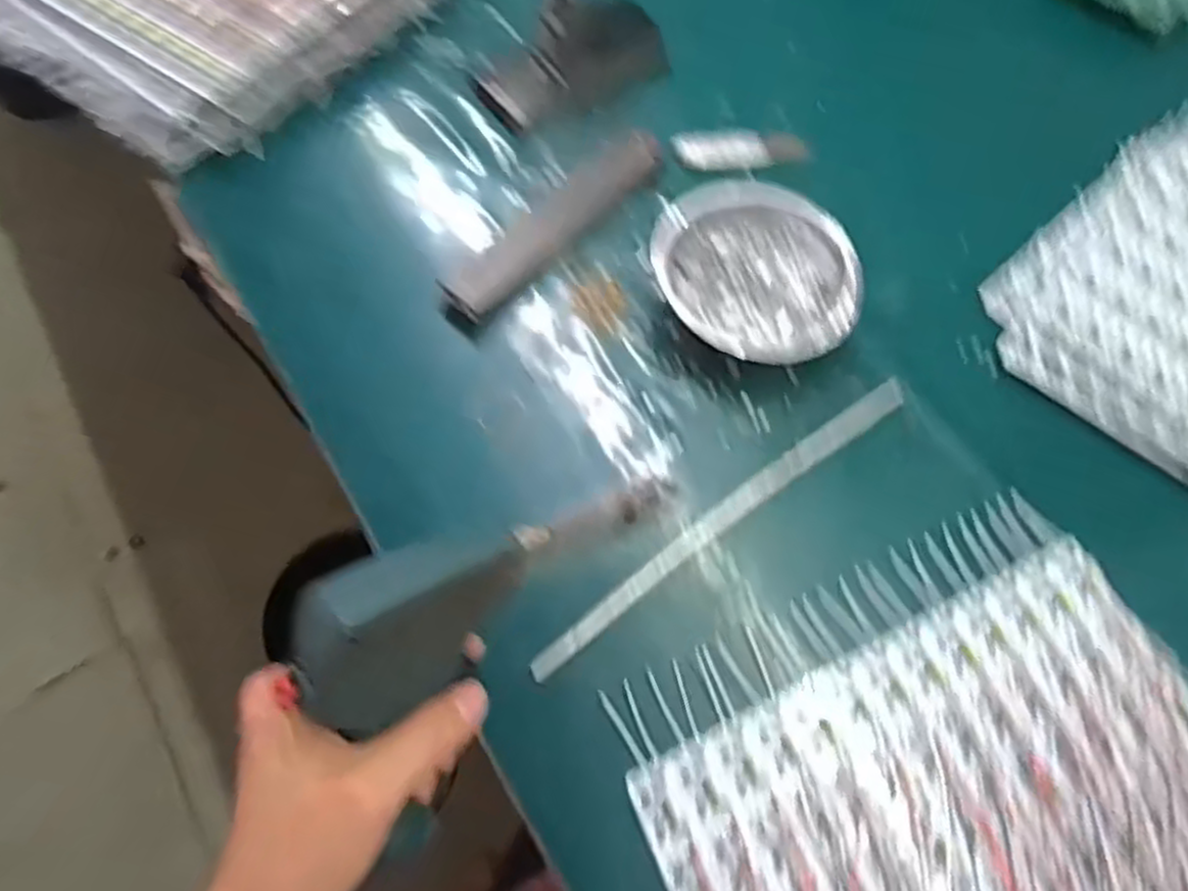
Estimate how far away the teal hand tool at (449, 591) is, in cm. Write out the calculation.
Edge pixels: (296, 694), (665, 485)
Real size across the line of sight ≈ 17.9 cm
Size in the image = √((665 - 296)² + (694 - 485)²) = 424 px
Focal length ≈ 780 px
Depth = focal length · real size / size in the image = 780 · 17.9 / 424 = 32.9 cm
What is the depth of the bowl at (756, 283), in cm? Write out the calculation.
Edge pixels: (650, 270), (862, 270)
Real size across the line of sight ≈ 14.0 cm
Size in the image = 862 - 650 = 212 px
Depth = focal length · real size / size in the image = 780 · 14.0 / 212 = 51.5 cm
